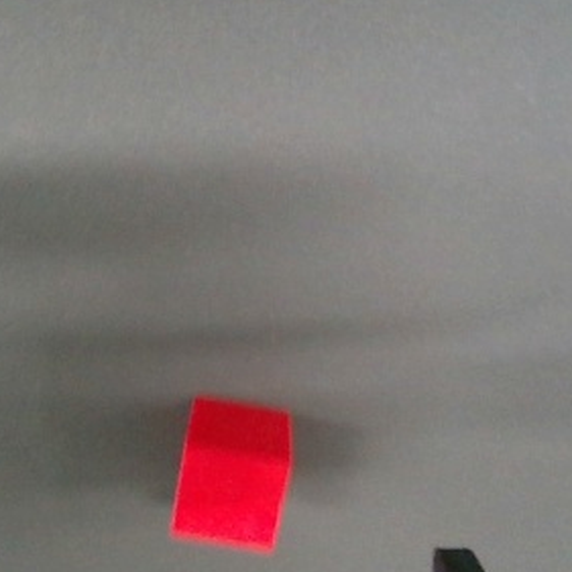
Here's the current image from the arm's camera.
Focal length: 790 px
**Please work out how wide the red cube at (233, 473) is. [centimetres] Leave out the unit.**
3.5

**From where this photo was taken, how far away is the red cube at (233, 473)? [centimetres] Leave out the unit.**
24.9

